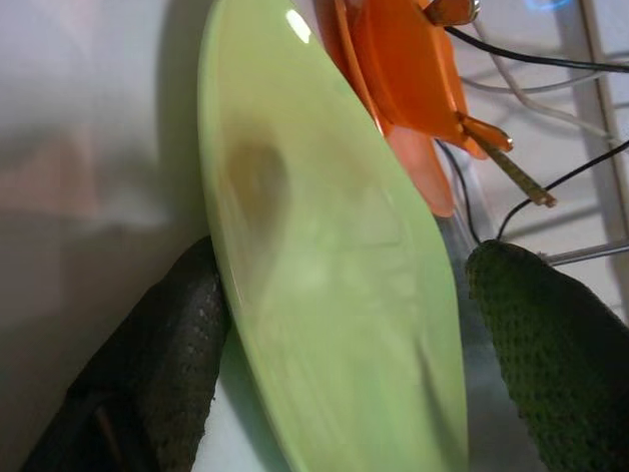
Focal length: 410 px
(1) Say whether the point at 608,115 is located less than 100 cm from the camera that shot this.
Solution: yes
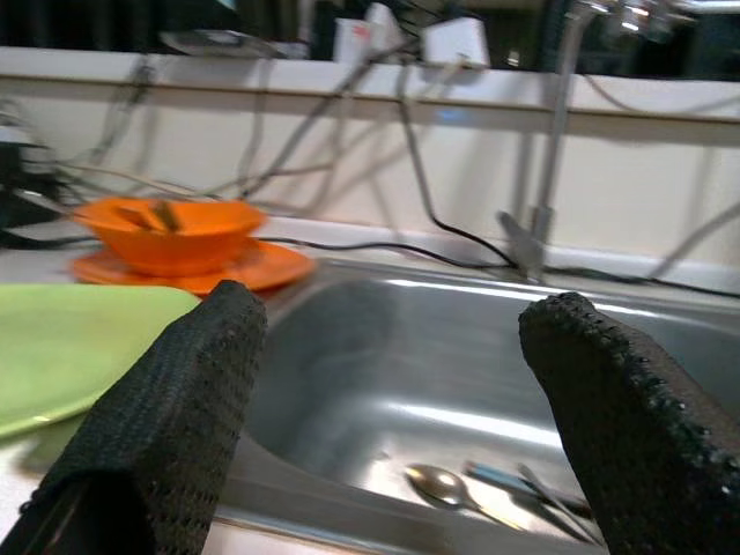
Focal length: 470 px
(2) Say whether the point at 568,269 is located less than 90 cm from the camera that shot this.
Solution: yes
